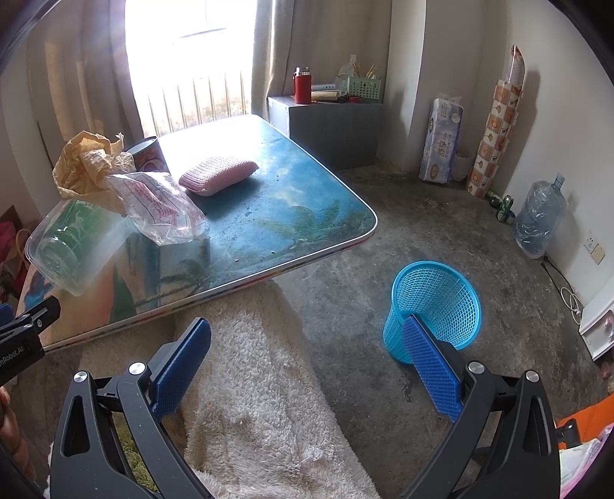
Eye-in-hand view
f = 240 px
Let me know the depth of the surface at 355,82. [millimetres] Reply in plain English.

About 1001 mm.

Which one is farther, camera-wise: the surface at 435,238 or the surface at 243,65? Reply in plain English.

The surface at 243,65, by depth.

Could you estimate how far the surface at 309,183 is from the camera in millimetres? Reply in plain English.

Roughly 323 mm.

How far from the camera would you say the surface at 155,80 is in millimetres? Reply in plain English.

Its depth is about 1366 mm.

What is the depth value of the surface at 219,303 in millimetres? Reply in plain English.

Roughly 208 mm from the viewpoint.

